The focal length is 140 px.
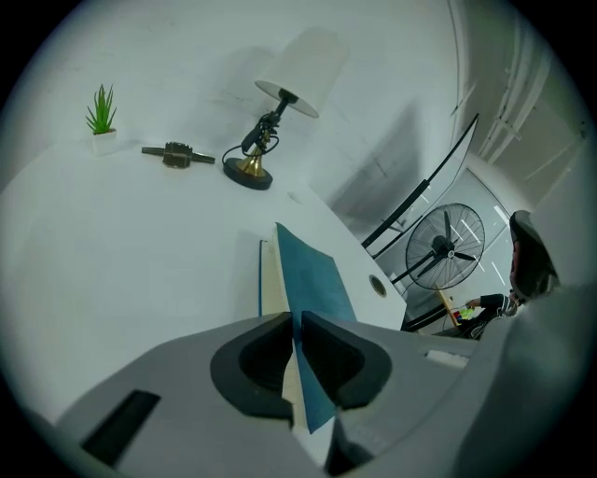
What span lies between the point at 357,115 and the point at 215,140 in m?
0.525

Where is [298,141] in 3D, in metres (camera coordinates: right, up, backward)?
(-0.002, 0.335, -0.426)

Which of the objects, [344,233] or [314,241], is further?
[344,233]

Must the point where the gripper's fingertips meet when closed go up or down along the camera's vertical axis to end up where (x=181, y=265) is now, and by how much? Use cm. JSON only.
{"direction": "up", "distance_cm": 2.5}

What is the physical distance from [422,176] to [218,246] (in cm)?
211.2

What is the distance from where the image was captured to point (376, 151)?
25.27 inches

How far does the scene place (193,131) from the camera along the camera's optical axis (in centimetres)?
25.4

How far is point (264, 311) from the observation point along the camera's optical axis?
0.463ft

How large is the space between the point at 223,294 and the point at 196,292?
0.028m

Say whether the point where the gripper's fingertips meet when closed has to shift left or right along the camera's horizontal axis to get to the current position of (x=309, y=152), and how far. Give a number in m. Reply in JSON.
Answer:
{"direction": "right", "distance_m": 0.032}

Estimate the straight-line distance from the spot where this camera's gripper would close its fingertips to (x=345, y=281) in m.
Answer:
0.178

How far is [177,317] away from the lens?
0.091 m

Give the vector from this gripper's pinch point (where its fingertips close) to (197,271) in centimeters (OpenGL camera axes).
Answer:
(-11.7, 1.9, -2.0)

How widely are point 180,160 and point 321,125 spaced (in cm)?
44.4

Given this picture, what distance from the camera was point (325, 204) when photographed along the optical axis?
0.531 m

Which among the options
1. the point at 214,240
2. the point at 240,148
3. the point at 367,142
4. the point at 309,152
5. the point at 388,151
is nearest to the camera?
the point at 214,240

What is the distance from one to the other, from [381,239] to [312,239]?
6.591ft

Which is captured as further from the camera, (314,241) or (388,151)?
(388,151)

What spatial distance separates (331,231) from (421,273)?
3.914 ft

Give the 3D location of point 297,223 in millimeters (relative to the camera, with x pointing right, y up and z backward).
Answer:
(-3, 34, -312)

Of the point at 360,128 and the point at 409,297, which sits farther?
the point at 409,297

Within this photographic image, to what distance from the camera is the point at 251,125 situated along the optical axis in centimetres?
32.0

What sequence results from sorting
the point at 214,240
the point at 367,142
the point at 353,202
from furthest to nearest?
1. the point at 353,202
2. the point at 367,142
3. the point at 214,240

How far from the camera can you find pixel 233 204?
236mm

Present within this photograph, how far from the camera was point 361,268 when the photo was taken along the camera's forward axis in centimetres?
33.7

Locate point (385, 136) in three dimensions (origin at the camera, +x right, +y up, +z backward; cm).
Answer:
(46.2, 54.3, -57.7)

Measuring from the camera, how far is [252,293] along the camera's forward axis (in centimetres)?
15.1
